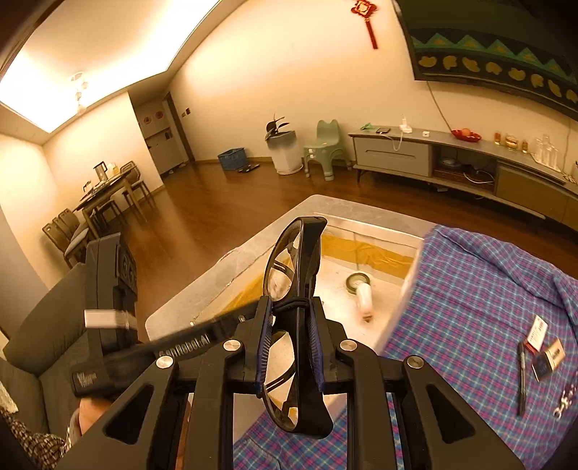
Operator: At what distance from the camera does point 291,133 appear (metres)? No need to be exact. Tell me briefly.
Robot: 2.1 m, roughly.
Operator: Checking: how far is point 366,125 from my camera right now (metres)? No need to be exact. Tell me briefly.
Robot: Roughly 1.5 m from the viewpoint.
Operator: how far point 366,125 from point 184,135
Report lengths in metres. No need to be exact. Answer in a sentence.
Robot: They're about 4.4 m apart.
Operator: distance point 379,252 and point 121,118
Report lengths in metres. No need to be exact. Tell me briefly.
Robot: Around 4.4 m, point to point.
